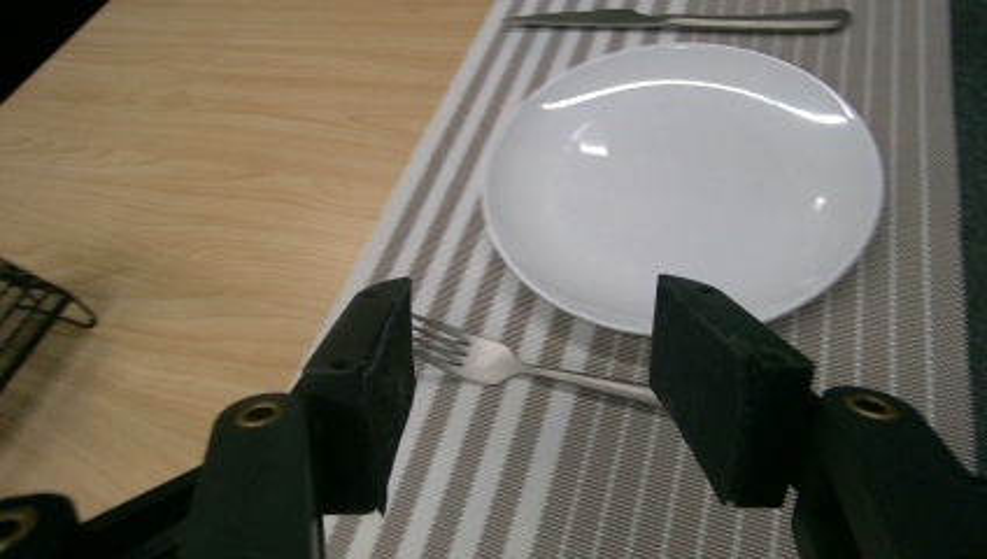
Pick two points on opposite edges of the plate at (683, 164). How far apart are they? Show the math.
True size ~ 20.0 cm
Edge pixels: (482, 209), (880, 163)
Size in pixels = sqrt((880 - 482)**2 + (209 - 163)**2) = 401 px
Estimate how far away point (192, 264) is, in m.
0.342
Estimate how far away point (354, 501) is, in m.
0.074
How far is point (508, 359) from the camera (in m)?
0.254
